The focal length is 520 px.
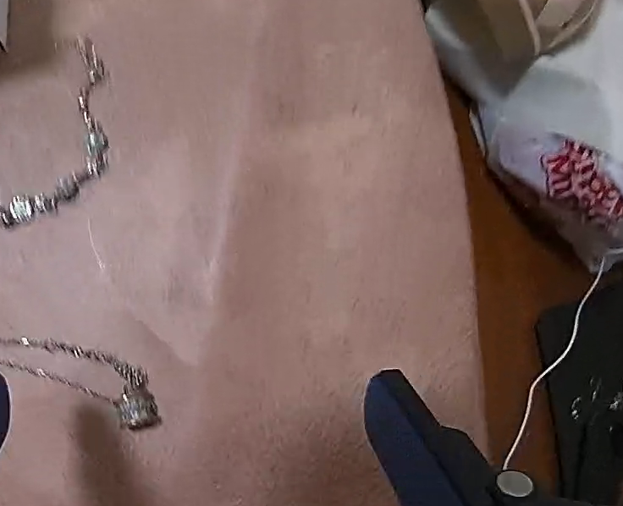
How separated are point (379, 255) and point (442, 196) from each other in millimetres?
31

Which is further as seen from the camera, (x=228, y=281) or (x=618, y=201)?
(x=618, y=201)

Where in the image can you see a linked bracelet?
[22, 208]

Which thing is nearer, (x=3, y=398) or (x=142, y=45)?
(x=3, y=398)

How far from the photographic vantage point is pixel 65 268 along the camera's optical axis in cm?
14.7

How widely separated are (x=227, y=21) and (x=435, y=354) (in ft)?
0.441

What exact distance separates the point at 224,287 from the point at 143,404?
0.042 meters

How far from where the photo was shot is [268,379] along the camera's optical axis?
0.148 m

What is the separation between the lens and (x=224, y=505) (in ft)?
0.451

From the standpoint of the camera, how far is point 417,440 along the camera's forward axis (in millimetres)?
93

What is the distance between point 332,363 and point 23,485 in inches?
3.99

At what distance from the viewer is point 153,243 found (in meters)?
0.153

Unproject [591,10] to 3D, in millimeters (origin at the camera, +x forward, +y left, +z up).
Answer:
(506, -349, 271)

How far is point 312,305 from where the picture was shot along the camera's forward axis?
15.5cm

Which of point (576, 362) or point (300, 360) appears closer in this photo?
point (300, 360)

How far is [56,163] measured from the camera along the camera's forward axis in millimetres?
155

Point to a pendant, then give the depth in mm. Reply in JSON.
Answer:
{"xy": [19, 363], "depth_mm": 138}

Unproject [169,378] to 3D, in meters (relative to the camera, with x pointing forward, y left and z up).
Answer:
(0.144, 0.040, -0.037)

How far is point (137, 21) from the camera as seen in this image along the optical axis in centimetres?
17.1
